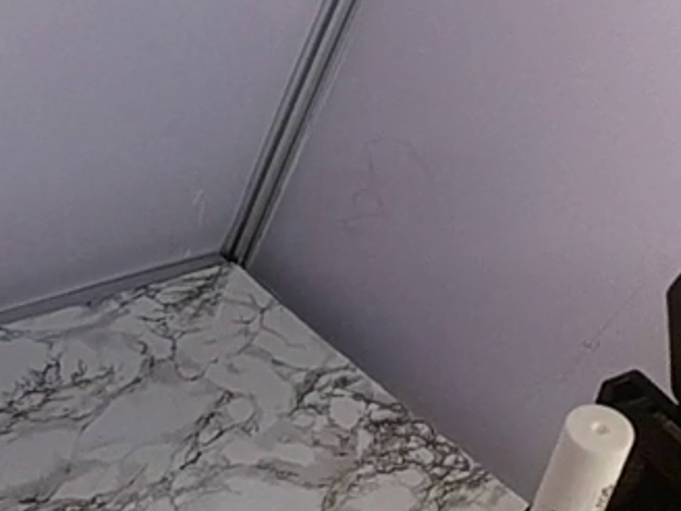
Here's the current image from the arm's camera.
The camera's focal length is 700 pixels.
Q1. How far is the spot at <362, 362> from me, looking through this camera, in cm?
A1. Approx. 89.0 cm

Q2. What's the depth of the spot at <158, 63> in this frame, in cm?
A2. Approx. 65.8 cm

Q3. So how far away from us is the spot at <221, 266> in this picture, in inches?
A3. Approx. 35.1 in

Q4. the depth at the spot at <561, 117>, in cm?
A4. Approx. 69.1 cm

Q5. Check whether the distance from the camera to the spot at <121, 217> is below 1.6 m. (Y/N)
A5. Y

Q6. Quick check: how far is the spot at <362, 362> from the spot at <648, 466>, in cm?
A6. Approx. 71.2 cm

